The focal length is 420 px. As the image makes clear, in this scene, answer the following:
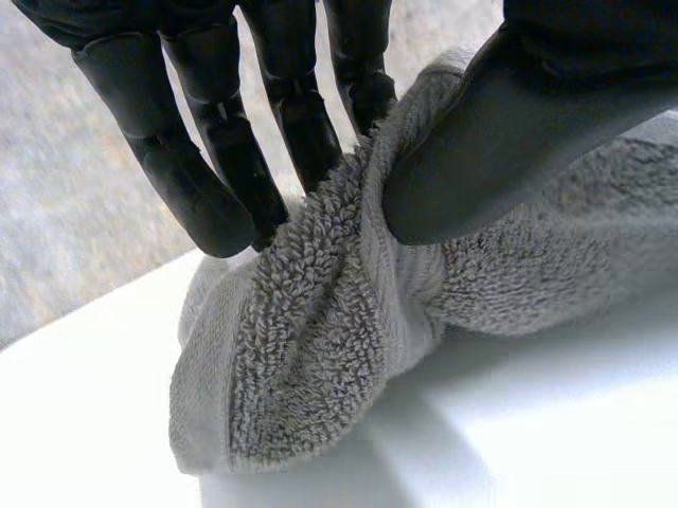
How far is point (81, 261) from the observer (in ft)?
1.693

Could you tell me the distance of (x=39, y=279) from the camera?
0.503m

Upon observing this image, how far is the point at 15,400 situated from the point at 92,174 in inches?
10.40

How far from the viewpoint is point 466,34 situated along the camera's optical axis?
0.654 metres

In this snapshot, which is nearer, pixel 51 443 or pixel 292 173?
pixel 51 443

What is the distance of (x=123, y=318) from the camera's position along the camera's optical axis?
0.443m

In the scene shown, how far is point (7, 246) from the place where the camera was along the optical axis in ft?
1.580

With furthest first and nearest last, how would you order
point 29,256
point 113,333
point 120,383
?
1. point 29,256
2. point 113,333
3. point 120,383

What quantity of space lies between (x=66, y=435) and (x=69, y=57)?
1.322 ft

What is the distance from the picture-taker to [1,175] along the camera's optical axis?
46.2 centimetres

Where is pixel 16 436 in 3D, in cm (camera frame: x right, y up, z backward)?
(-24.5, -13.6, -31.2)

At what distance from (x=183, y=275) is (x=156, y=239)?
0.089 metres

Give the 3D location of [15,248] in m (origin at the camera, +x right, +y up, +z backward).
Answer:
(-0.382, 0.011, -0.485)

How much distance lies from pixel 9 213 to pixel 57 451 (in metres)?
0.330

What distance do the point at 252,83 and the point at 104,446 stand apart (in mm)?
451

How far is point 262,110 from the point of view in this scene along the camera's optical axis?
55.8 centimetres

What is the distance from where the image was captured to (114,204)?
0.515 m

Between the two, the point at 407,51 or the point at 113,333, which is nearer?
the point at 113,333

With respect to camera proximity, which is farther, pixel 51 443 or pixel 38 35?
pixel 38 35

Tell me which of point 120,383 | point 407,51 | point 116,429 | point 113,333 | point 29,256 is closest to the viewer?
point 116,429

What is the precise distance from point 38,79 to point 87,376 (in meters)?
0.334

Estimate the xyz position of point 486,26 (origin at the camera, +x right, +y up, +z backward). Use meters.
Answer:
(0.237, 0.373, -0.666)

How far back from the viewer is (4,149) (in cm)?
45.7
